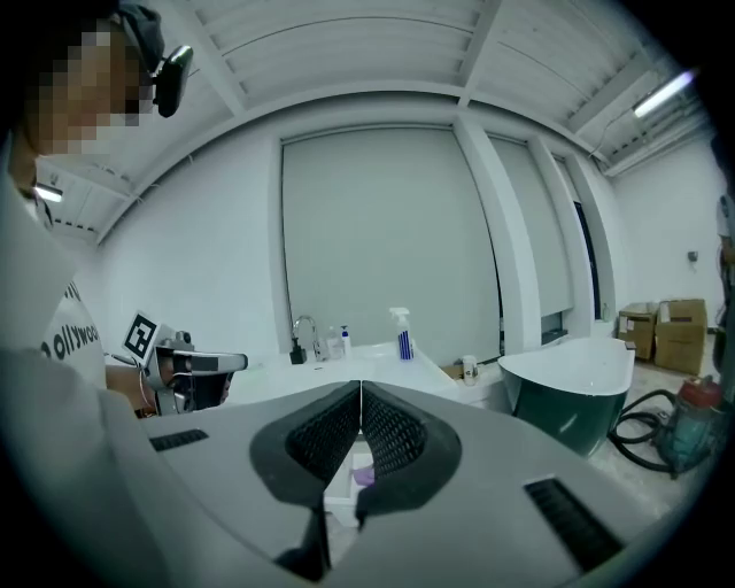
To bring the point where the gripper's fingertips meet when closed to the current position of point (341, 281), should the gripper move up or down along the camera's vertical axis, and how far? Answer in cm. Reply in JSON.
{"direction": "up", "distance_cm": 15.3}

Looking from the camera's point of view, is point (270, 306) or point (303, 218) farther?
point (303, 218)

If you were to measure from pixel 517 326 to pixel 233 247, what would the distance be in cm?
202.6

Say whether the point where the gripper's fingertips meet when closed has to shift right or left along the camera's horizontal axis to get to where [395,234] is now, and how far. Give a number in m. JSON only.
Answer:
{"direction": "right", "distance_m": 0.222}

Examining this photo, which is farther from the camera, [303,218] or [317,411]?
[303,218]

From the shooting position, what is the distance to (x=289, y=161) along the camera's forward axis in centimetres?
115.8

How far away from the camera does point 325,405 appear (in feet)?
0.266

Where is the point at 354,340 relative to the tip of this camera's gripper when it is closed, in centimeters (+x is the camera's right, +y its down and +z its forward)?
(-5.8, 23.5, 101.7)

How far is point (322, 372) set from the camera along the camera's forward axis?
2.616ft

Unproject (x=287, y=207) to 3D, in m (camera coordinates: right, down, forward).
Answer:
(-0.571, -0.671, 1.148)

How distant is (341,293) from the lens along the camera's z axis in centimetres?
112.8

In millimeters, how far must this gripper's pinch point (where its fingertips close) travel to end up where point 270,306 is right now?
1009

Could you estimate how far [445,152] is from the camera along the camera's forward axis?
1145 millimetres

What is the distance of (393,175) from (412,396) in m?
1.449

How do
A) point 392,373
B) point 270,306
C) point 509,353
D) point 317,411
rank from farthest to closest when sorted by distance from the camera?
point 509,353, point 270,306, point 392,373, point 317,411

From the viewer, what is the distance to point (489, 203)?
41.69 inches

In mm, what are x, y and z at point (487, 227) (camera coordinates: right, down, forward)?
(966, -542, 1136)

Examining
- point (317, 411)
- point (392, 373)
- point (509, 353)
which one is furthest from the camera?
point (509, 353)

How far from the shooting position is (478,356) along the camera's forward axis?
1144mm

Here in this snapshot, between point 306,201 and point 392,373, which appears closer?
point 392,373

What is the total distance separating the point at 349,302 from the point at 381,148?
1.264 metres

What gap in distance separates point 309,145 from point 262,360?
66.86 inches

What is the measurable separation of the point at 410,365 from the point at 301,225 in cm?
112.0

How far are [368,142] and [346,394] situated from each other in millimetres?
1699

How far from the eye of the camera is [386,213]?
3.724ft

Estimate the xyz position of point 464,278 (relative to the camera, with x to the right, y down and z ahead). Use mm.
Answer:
(720, -133, 1137)

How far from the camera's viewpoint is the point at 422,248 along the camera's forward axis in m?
1.132
